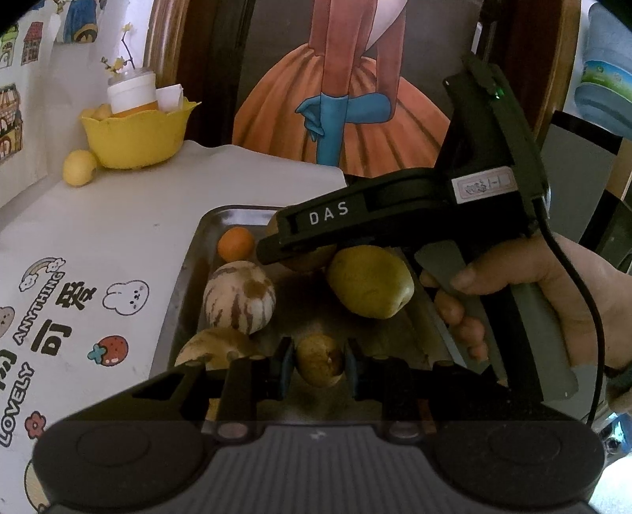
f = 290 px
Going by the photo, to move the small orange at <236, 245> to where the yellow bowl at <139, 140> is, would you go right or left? left
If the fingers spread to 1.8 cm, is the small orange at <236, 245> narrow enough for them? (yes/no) no
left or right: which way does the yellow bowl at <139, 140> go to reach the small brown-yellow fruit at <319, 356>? right
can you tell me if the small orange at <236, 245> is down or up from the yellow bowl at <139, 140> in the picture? down
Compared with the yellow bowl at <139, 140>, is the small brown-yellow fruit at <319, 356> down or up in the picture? down
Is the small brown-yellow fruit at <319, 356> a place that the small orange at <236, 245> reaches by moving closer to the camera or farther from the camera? closer
